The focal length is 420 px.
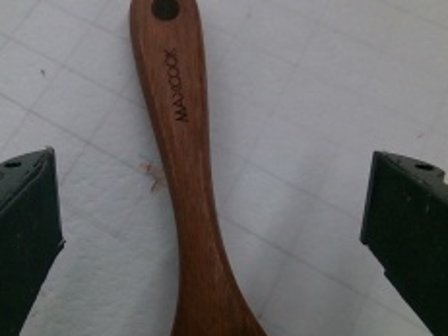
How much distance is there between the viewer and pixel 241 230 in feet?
0.421

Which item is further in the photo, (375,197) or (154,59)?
(154,59)

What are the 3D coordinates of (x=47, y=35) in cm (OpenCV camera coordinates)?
(-6.3, -4.7, 14.2)

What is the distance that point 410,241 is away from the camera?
0.085m

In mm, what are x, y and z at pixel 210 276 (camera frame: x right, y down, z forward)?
(-4, 25, 100)

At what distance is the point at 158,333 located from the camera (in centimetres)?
11.7

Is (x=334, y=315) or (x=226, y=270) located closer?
(x=226, y=270)

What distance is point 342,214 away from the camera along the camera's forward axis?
0.133 m

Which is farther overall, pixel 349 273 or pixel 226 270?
pixel 349 273

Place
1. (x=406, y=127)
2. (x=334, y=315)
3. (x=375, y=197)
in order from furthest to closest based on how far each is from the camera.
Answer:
1. (x=406, y=127)
2. (x=334, y=315)
3. (x=375, y=197)

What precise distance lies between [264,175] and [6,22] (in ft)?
0.351

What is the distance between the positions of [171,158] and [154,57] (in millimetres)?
32

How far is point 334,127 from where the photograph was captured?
0.141 metres

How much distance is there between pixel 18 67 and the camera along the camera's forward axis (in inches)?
5.42

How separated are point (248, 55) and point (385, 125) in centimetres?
5.0

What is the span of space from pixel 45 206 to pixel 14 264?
0.018m

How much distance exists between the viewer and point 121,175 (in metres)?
0.130

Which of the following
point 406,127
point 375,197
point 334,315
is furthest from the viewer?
point 406,127

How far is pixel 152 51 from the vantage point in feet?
0.417

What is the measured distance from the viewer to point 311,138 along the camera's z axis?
139mm

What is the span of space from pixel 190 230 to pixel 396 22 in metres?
0.106

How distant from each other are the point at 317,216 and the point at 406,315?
0.117ft

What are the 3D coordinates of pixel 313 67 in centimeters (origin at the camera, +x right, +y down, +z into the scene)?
(3.0, -3.5, 14.7)
